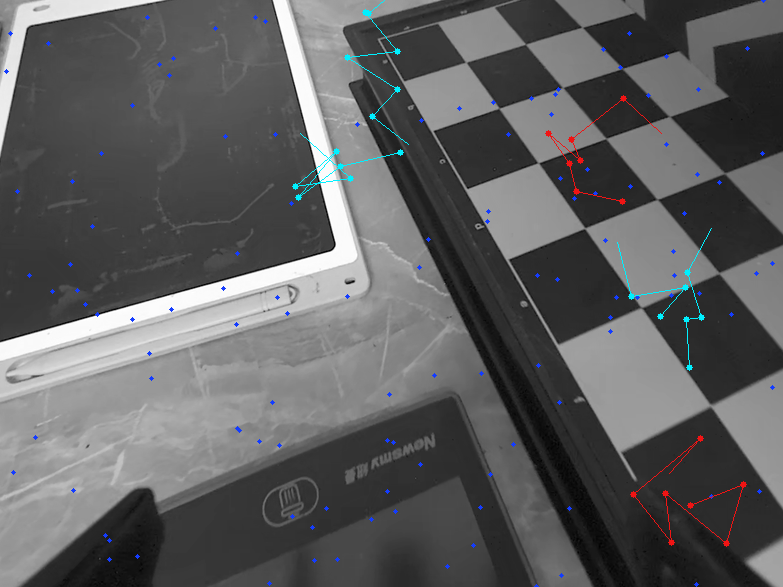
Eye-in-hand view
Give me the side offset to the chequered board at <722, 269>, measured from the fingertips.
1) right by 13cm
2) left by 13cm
1) right by 13cm
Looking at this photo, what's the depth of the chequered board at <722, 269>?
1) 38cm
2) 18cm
2) 18cm
